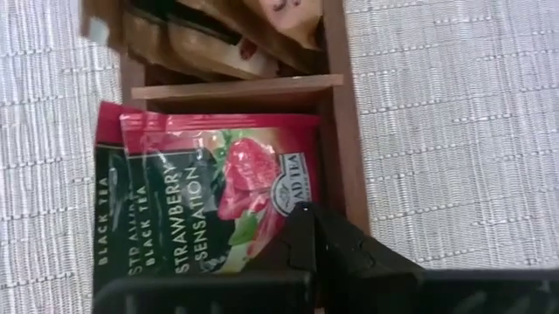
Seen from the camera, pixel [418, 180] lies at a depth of 14.5 centimeters.
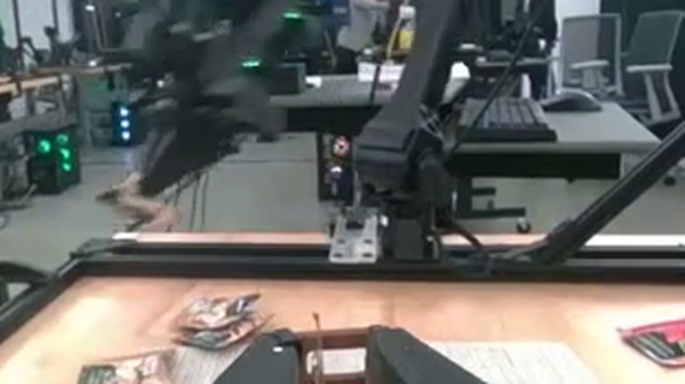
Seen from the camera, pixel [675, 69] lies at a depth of 454.3 centimeters.
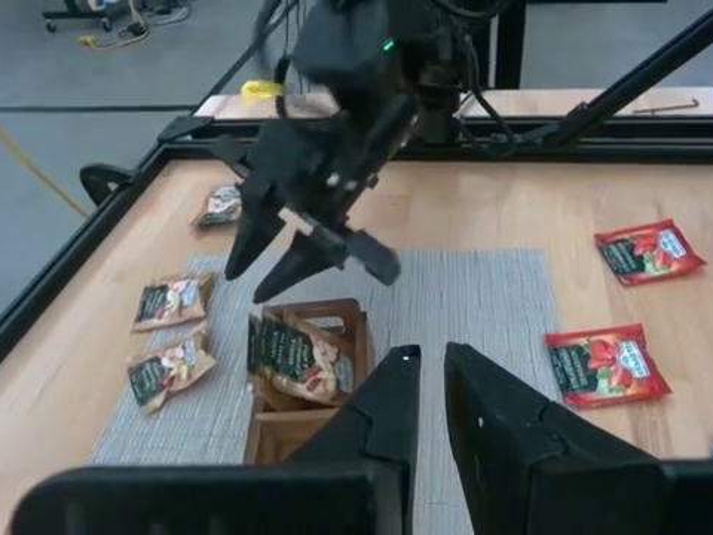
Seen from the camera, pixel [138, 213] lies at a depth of 59.6 centimeters.
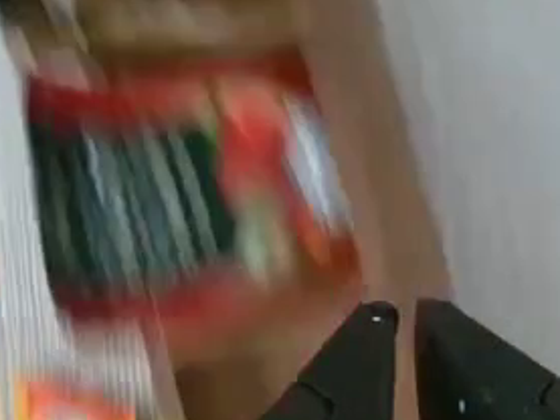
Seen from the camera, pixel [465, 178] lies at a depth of 19.5 centimeters.
